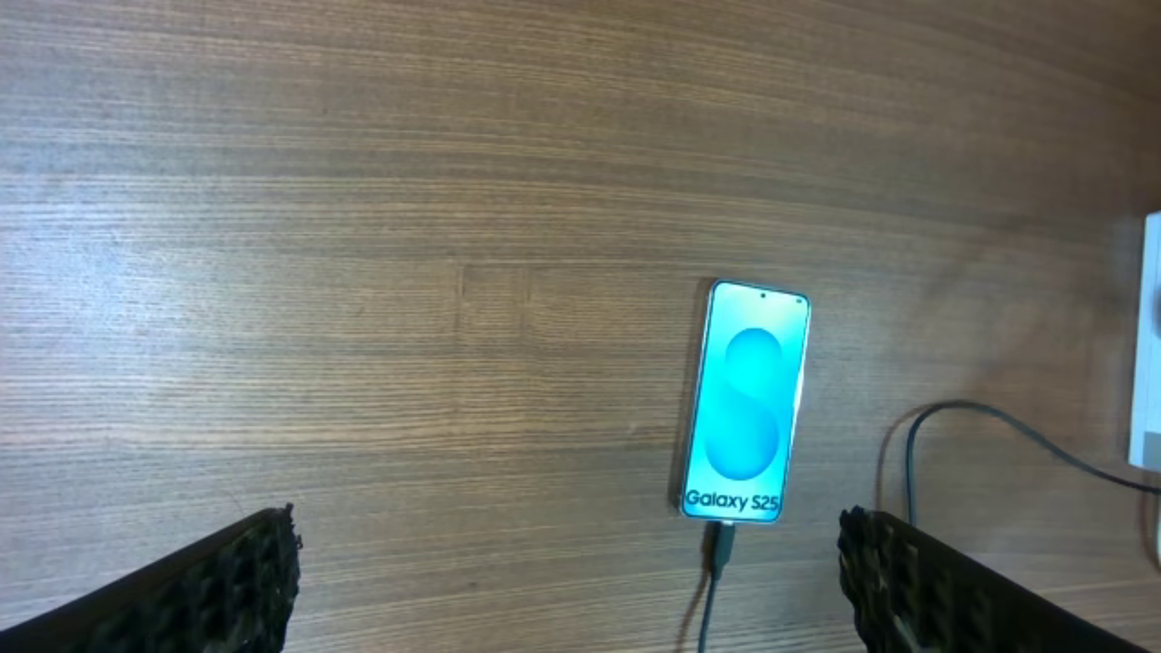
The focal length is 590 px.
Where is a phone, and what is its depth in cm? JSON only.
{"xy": [748, 390], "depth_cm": 36.4}
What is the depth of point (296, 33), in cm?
30.0
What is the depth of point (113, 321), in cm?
28.1
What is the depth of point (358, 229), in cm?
31.0
